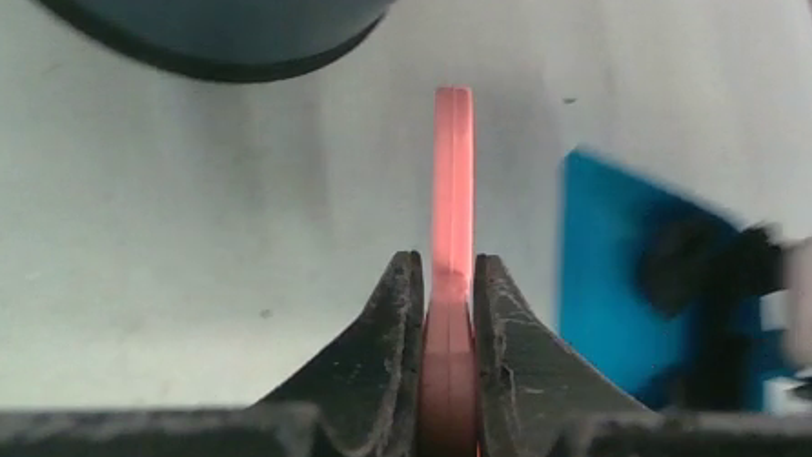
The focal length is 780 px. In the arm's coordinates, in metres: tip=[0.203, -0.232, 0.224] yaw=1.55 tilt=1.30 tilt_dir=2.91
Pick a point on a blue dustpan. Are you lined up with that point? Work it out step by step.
Blue dustpan: pixel (636, 343)
Spot straight below the gripper: (134, 376)
Error right in the picture ≈ 0.164 m
Error up in the picture ≈ 0.013 m
Picture right, in the arm's axes = (cos(yaw), sin(yaw)) = (cos(1.55), sin(1.55)) = (0.021, 1.000)
Picture up, in the arm's axes = (-sin(yaw), cos(yaw)) = (-1.000, 0.021)
Move = error right × picture right + error up × picture up = 0.164 × (0.021, 1.000) + 0.013 × (-1.000, 0.021) = (-0.010, 0.164) m
Goal = tip + move = (0.203, -0.232) + (-0.010, 0.164) = (0.193, -0.068) m
Length of the move = √((-0.010)² + 0.164²) = 0.164 m
Lined up (within 0.02 m)? 0.164 ≥ 0.02, so no
